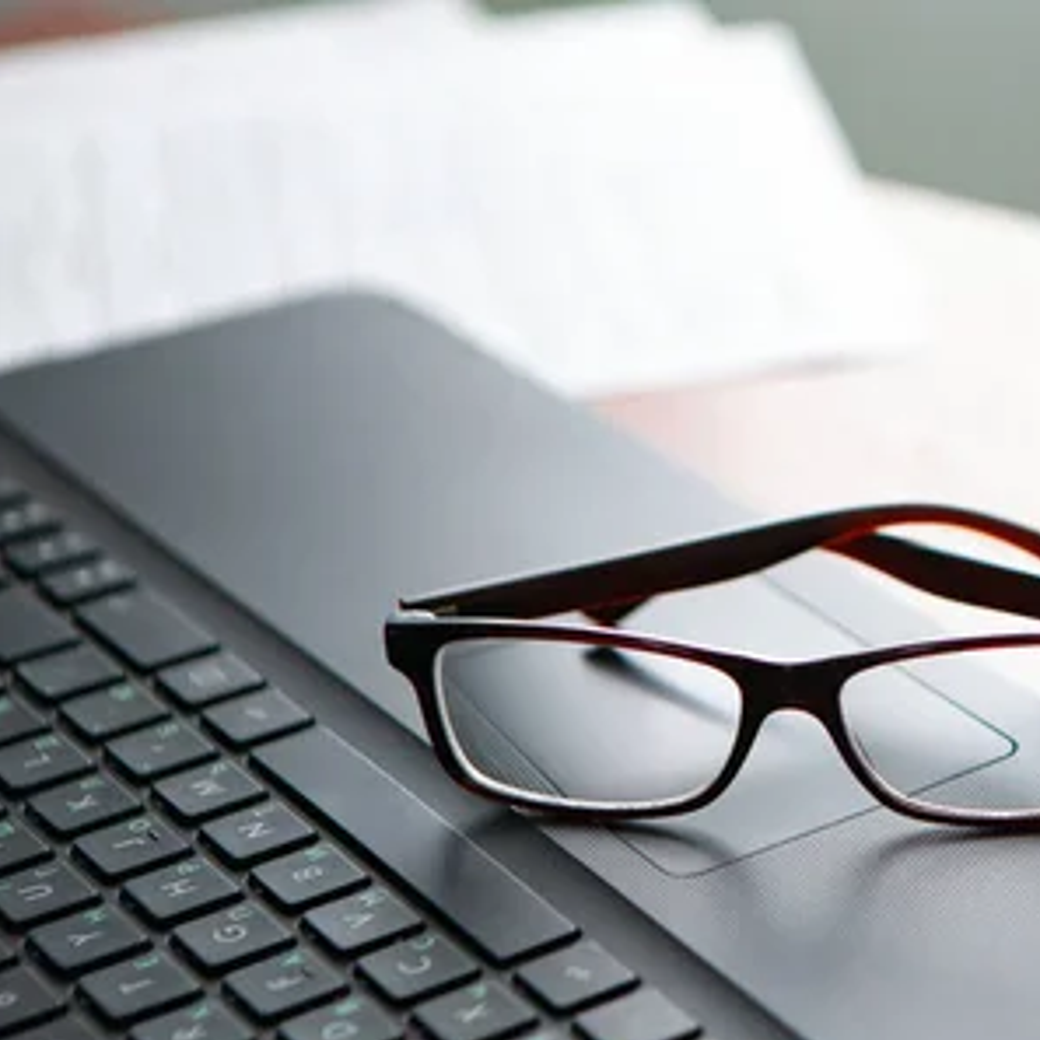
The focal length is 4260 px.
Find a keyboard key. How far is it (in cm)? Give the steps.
Pixel: (414, 845)
Endpoints: (232, 702), (551, 947)
Span in the image = √((551 - 232)² + (947 - 702)²) = 402 px
True span ≈ 6.4 cm
Distance = focal length · true span / span in the image = 4260 · 6.4 / 402 = 67.8 cm
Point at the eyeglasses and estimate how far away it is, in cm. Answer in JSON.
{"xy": [870, 702], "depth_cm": 72.1}
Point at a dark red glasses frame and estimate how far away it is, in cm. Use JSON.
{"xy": [814, 688], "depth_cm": 69.1}
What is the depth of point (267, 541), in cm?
80.6
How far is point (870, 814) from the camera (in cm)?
68.9
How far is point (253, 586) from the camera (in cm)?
78.5
